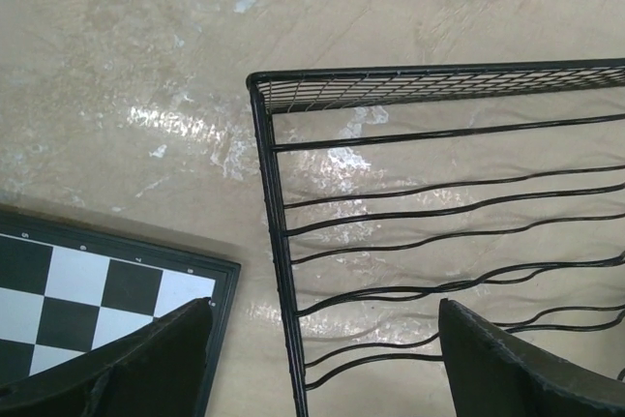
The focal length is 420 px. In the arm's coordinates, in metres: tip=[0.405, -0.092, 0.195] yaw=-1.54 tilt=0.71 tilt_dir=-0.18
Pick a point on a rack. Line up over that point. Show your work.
Rack: pixel (484, 106)
Where the gripper would land: (294, 234)
Error right in the image ≈ 0.150 m
Error up in the image ≈ 0.099 m
Image right, in the arm's axes = (cos(yaw), sin(yaw)) = (cos(-1.54), sin(-1.54)) = (0.031, -1.000)
Image up, in the arm's axes = (-sin(yaw), cos(yaw)) = (1.000, 0.031)
Move = error right × image right + error up × image up = 0.150 × (0.031, -1.000) + 0.099 × (1.000, 0.031) = (0.104, -0.147) m
Target = tip + move = (0.405, -0.092) + (0.104, -0.147) = (0.509, -0.239) m
Distance to move = √(0.104² + (-0.147)²) = 0.180 m
Already lined up (within 0.02 m)? 0.180 ≥ 0.02, so no
